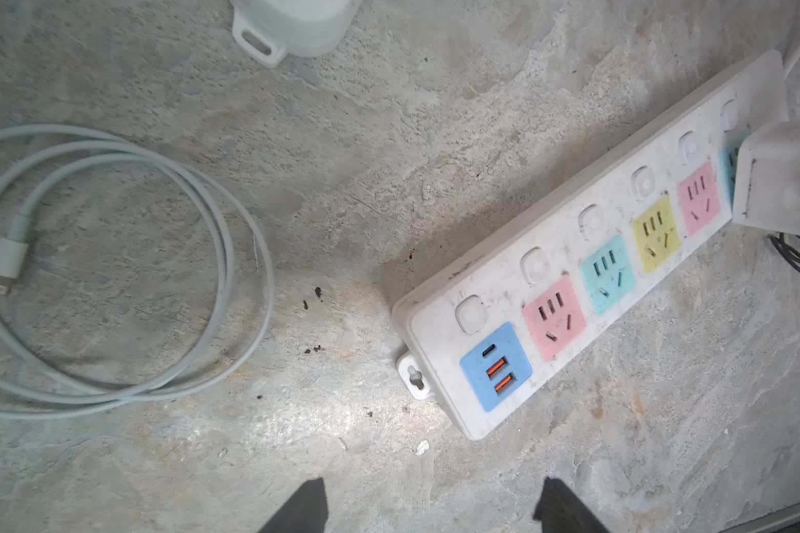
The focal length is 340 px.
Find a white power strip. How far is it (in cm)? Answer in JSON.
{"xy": [517, 307], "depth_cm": 17.2}
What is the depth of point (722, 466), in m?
0.317
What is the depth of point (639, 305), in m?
0.246
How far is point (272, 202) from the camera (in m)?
0.152
